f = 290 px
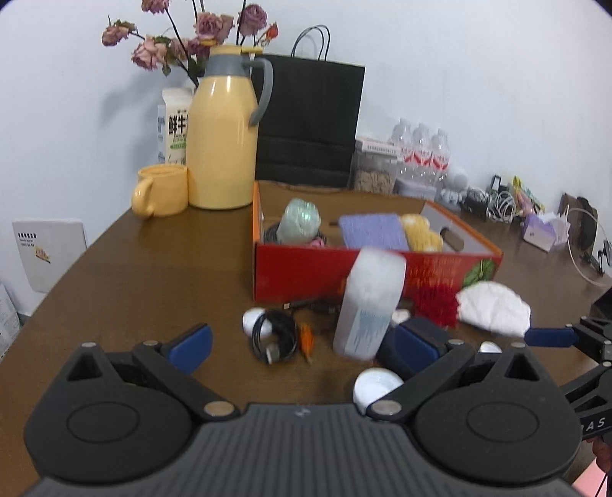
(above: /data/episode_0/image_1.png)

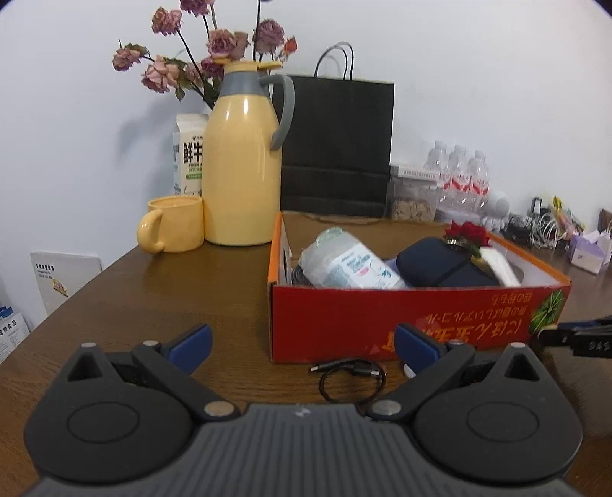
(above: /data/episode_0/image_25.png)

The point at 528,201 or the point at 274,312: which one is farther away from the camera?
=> point at 528,201
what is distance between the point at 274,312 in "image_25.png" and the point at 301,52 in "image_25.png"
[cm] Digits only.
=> 64
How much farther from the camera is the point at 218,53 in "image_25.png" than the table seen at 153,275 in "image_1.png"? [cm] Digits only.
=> 7
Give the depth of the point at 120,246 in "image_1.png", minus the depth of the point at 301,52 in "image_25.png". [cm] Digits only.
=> -20
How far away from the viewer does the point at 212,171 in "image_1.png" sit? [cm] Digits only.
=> 48
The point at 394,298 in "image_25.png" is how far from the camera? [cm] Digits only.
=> 19
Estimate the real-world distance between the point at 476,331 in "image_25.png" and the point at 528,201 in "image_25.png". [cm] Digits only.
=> 78
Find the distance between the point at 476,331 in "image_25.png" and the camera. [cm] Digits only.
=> 21
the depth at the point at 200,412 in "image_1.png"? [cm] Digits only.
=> 6
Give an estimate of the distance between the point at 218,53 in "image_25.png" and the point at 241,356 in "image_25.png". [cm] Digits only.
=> 47
